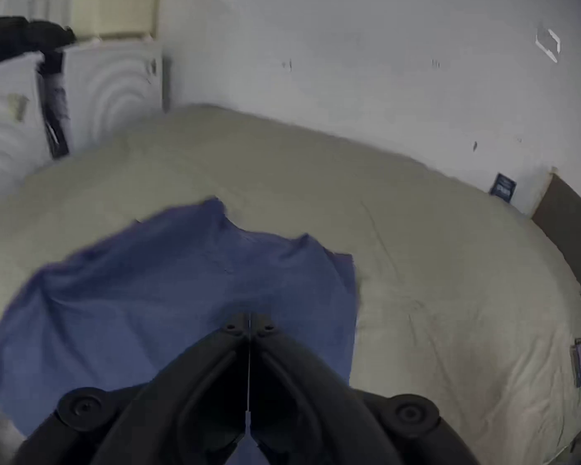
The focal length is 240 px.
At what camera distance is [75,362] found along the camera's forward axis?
0.502 ft

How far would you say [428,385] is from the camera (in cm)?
23.1

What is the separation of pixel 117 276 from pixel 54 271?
0.330 feet

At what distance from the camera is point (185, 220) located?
34.0 centimetres

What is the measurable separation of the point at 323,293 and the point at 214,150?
459mm

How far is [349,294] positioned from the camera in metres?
0.31

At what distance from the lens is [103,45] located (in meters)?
0.45

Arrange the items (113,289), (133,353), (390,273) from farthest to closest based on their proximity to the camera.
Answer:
(390,273), (113,289), (133,353)

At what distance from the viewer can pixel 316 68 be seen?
0.84 m

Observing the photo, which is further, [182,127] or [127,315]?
[182,127]

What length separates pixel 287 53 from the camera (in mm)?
820

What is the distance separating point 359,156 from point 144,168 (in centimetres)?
67.0

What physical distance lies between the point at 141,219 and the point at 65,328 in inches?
8.31

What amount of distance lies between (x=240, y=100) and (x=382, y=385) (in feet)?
3.78

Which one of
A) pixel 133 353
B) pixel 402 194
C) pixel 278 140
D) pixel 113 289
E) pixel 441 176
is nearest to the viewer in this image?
pixel 133 353

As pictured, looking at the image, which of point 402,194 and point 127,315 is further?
point 402,194

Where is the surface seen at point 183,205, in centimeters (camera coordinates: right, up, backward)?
(-18.0, 4.4, -36.5)

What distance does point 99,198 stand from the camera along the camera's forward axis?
33.9cm

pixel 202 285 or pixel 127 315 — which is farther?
pixel 202 285

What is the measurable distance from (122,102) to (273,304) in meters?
0.95

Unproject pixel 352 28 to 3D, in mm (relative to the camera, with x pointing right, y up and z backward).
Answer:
(295, 814, -706)

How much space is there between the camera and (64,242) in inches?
9.84

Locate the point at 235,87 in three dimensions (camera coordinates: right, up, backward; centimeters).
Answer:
(-23.8, 68.3, -94.4)
